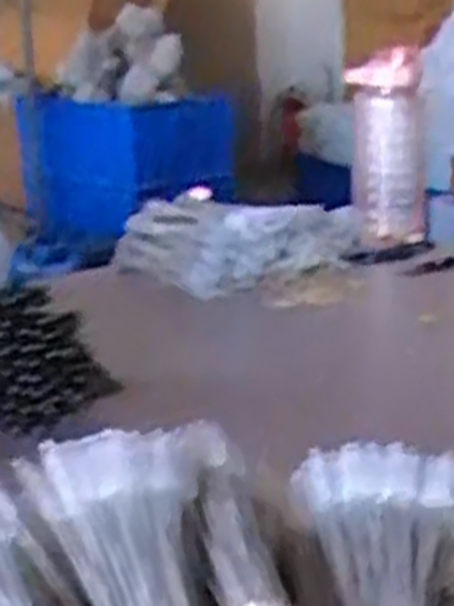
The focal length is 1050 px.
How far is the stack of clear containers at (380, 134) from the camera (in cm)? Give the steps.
Edge pixels: (383, 49), (390, 245)
Physical size: about 29.9 cm
Apparent size = sqrt((390 - 383)^2 + (245 - 49)^2) = 196 px
Depth = focal length * physical size / apparent size = 1050 * 29.9 / 196 = 160.2 cm
